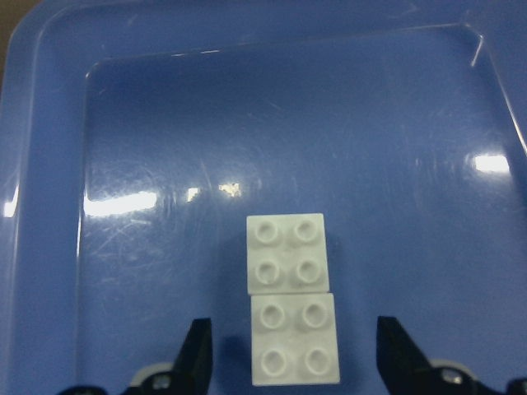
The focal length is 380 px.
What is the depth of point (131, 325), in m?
0.166
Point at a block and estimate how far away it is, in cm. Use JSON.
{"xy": [293, 339], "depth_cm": 14.9}
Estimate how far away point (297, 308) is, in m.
0.152
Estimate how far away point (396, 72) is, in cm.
20.7
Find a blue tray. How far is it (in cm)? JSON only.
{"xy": [161, 121], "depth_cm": 19.9}
